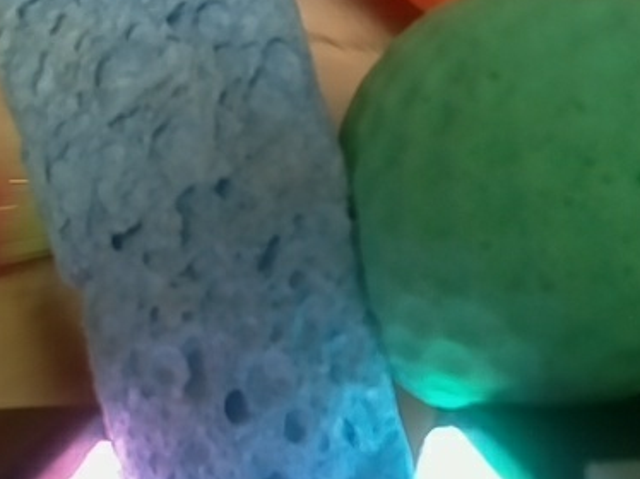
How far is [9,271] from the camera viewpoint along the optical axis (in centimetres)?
10.8

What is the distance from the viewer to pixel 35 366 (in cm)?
11.3

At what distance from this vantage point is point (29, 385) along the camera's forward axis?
0.11 metres

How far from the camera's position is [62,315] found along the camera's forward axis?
11.1 centimetres
